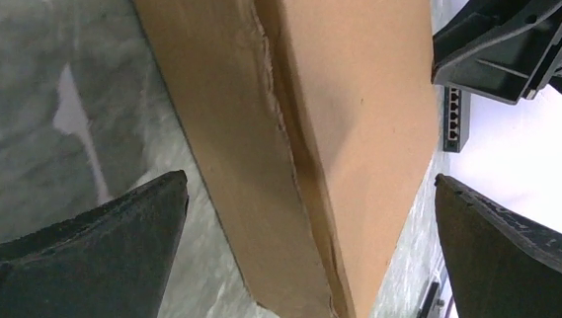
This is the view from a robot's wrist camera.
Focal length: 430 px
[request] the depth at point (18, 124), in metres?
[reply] Around 0.13 metres.
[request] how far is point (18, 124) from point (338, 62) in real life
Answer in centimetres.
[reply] Around 10 centimetres.
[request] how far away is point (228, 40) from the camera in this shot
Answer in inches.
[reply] Around 5 inches.
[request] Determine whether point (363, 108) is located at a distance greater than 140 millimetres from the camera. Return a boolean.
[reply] True
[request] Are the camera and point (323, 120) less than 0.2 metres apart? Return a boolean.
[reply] True
